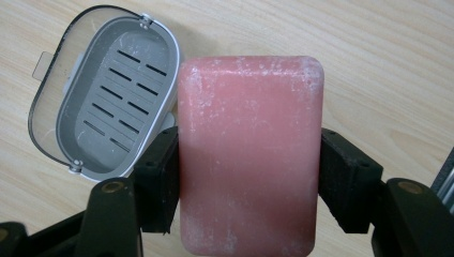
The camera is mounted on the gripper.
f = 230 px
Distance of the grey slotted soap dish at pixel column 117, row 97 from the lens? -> 7.5 inches
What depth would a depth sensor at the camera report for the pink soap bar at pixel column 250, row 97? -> 3.1 inches
